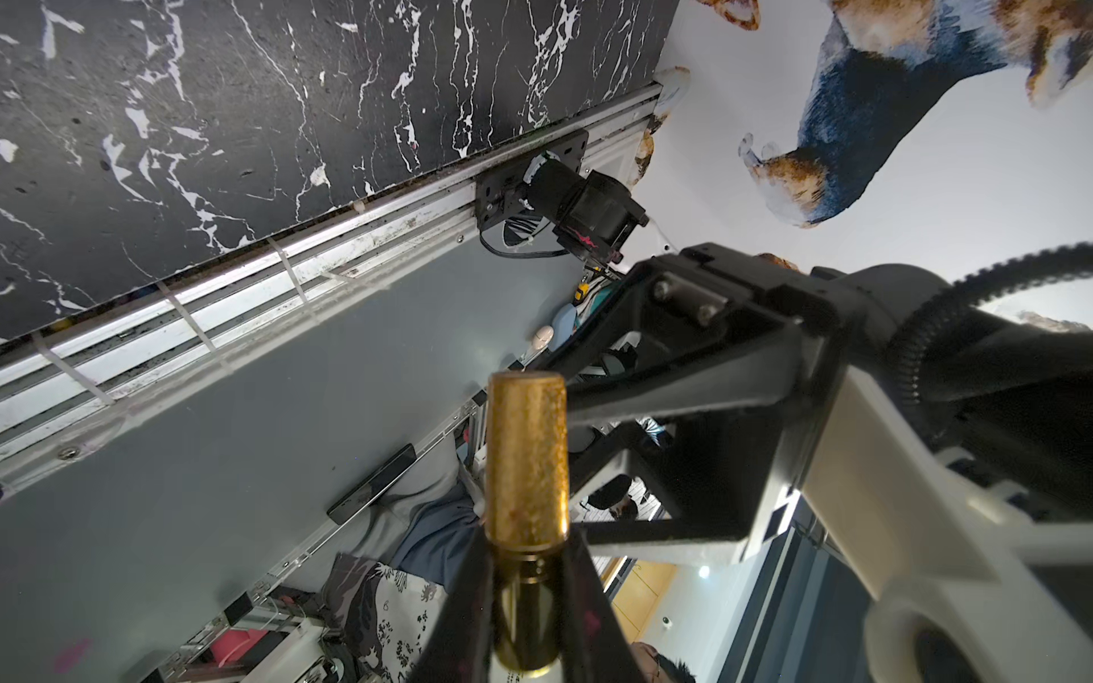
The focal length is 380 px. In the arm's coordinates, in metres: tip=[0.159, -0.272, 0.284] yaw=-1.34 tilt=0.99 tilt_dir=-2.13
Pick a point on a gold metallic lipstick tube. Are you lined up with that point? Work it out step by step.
Gold metallic lipstick tube: at (526, 608)
Going straight down, the gripper lands at: (105, 77)
Error right in the picture ≈ -0.007 m (measured in the arm's xy plane; from this camera angle, the point appears right of the landing spot)
Error up in the picture ≈ 0.021 m (measured in the arm's xy plane; from this camera angle, the point appears below the landing spot)
Picture right, in the arm's axes = (cos(yaw), sin(yaw)) = (cos(-1.34), sin(-1.34)) = (0.229, -0.973)
Picture up, in the arm's axes = (-sin(yaw), cos(yaw)) = (0.973, 0.229)
Move = error right * picture right + error up * picture up = -0.007 * (0.229, -0.973) + 0.021 * (0.973, 0.229) = (0.019, 0.012) m
Target = tip + move = (0.159, -0.272) + (0.019, 0.012) = (0.178, -0.260) m
Distance to move = sqrt(0.019^2 + 0.012^2) = 0.022 m
Lined up (within 0.02 m)? 0.022 >= 0.02, so no
